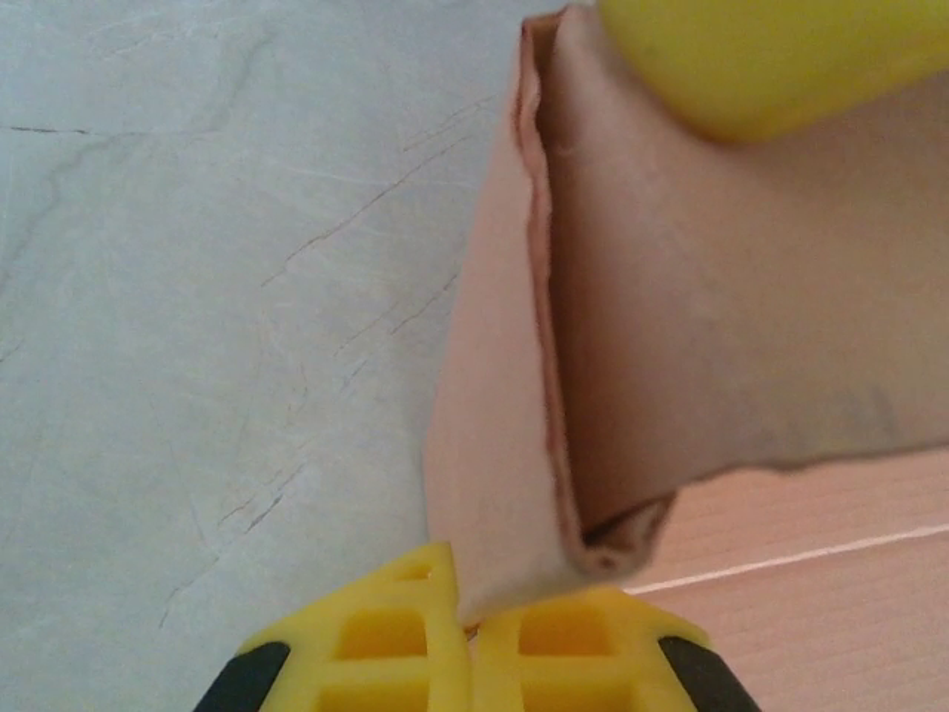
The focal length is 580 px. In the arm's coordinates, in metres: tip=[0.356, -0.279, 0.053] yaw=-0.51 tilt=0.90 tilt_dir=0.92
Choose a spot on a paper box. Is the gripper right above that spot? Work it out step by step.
Paper box: at (712, 297)
Where the gripper would land: (471, 578)
Gap right in the picture: about 0.013 m
Gap up in the picture: about 0.020 m
Picture right, in the arm's axes = (cos(yaw), sin(yaw)) = (cos(-0.51), sin(-0.51)) = (0.873, -0.488)
Picture up, in the arm's axes = (-sin(yaw), cos(yaw)) = (0.488, 0.873)
Move = gap right * picture right + gap up * picture up = 0.013 * (0.873, -0.488) + 0.020 * (0.488, 0.873) = (0.021, 0.011) m
Goal = tip + move = (0.356, -0.279) + (0.021, 0.011) = (0.377, -0.268) m
Length of the move = sqrt(0.021^2 + 0.011^2) = 0.024 m
Lined up (within 0.02 m)? 0.024 >= 0.02, so no
